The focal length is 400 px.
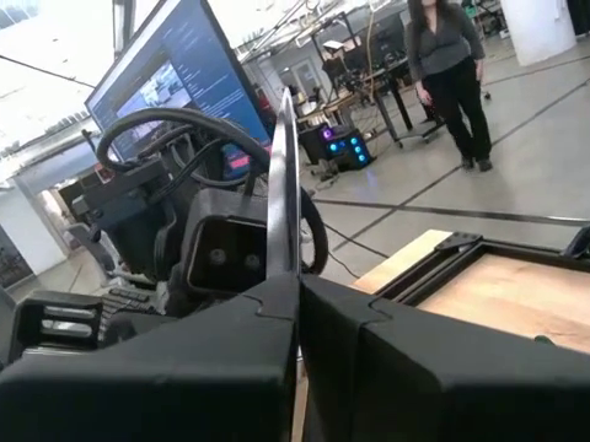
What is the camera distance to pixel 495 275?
0.662 meters

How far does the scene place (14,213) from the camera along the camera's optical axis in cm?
424.0

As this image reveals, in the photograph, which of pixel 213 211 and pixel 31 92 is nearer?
pixel 213 211

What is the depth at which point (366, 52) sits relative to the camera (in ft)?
16.569

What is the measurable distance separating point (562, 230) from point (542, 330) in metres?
2.134

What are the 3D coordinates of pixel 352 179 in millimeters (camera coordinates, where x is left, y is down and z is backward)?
(-690, -506, -5003)

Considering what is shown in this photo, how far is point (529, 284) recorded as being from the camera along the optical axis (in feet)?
1.997

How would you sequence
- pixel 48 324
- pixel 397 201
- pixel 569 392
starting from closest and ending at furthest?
pixel 569 392
pixel 48 324
pixel 397 201

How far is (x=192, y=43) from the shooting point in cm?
81.1

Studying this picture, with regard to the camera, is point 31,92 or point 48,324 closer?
point 48,324

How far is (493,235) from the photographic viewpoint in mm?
2548

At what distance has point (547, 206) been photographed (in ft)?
8.483

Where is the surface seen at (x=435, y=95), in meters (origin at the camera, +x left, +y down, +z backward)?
(-1.149, -1.037, -3.398)

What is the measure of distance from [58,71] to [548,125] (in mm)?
4815

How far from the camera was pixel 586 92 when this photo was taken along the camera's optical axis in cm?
414.4

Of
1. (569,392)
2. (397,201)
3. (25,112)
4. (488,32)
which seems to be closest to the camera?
(569,392)

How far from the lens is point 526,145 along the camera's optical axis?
3593 millimetres

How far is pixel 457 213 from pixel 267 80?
323.1 cm

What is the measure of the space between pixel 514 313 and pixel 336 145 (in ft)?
16.182

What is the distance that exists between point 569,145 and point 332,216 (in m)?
2.011

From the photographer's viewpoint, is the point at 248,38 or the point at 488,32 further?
the point at 488,32

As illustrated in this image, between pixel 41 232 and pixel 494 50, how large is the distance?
6.661m

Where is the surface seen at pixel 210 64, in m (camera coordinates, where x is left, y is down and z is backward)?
(0.174, -0.323, -0.811)
